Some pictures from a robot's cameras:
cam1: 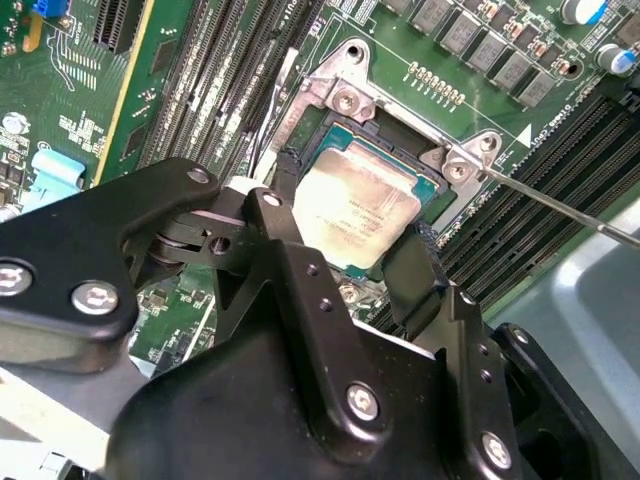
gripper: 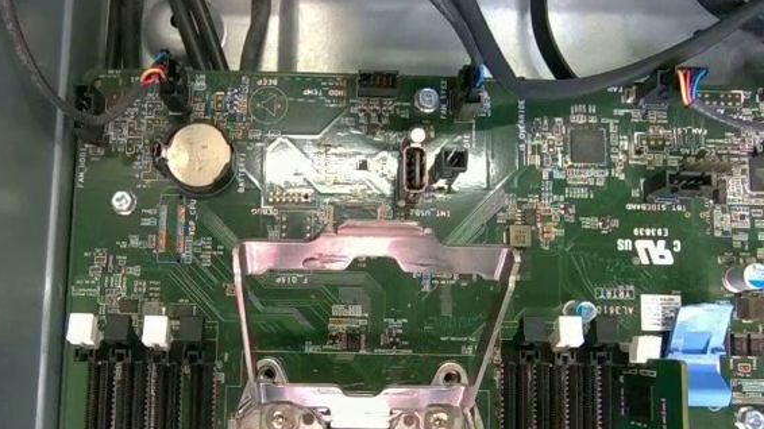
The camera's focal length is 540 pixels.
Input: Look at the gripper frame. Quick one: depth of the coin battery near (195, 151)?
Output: About 0.162 metres.
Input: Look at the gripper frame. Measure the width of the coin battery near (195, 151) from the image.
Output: About 0.023 metres.
